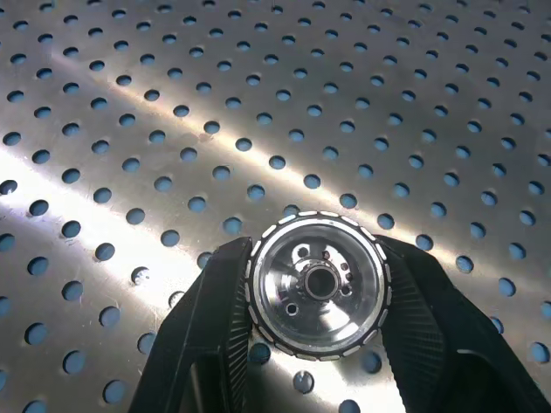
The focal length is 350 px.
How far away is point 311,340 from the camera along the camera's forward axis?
84 mm

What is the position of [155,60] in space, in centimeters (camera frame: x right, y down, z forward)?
(-5.6, -6.8, 16.1)

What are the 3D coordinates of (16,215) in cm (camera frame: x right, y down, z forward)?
(-9.5, 0.3, 12.4)

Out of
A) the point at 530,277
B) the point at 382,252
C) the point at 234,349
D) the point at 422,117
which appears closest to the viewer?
the point at 234,349

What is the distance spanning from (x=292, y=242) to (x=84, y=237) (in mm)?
80

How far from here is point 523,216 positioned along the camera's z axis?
14.5 centimetres

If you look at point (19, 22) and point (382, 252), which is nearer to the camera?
point (382, 252)

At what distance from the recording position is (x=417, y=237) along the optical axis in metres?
0.136

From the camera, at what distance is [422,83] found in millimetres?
169

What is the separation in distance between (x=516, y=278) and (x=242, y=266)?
110 millimetres

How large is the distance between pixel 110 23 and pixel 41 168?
3.34 inches

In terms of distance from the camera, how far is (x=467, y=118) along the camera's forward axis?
0.162m

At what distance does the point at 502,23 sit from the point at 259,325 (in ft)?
0.706

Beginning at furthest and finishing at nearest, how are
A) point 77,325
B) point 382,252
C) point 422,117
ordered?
point 422,117, point 77,325, point 382,252

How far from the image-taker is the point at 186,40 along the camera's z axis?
0.168 meters

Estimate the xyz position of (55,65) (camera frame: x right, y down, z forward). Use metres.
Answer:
(-0.100, -0.064, 0.155)

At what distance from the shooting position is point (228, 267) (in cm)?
8.3

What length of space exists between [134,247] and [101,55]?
0.098m

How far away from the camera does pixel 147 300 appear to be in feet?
0.380

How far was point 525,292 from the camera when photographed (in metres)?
0.130

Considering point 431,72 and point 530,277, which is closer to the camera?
point 530,277

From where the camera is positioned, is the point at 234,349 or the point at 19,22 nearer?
the point at 234,349
